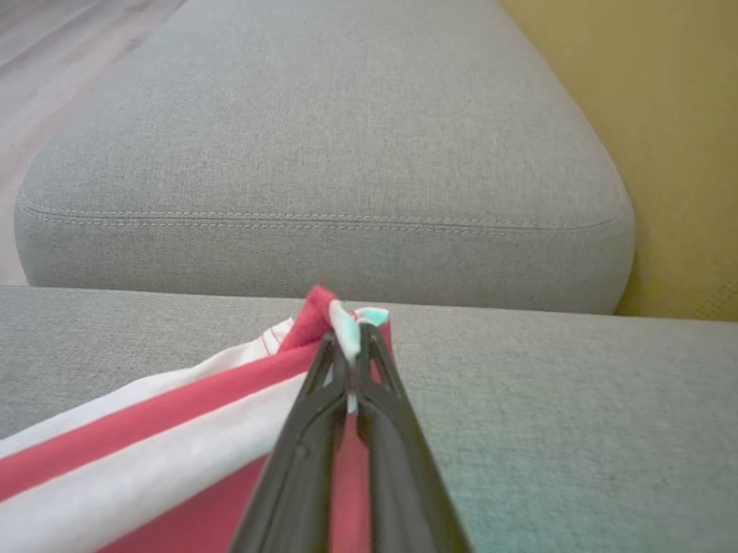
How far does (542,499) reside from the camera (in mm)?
128

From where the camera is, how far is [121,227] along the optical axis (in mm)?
285

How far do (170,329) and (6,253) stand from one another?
806mm

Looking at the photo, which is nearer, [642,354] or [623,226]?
[642,354]

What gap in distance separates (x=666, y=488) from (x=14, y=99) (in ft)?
5.54

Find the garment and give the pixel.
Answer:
(124, 468)

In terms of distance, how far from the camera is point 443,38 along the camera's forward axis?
466 millimetres

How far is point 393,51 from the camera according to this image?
0.42 m

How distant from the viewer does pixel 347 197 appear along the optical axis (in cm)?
29.3

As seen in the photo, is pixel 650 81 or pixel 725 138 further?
pixel 650 81

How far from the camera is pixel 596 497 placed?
0.13 meters

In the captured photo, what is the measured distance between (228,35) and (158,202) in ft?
0.85

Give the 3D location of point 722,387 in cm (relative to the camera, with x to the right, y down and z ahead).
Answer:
(16.2, 5.1, 17.3)

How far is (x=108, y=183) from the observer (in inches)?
11.43

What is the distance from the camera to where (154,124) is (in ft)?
1.05

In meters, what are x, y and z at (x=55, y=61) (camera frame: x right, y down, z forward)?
(-1.125, -0.777, 1.322)

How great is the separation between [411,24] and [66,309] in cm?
48.3
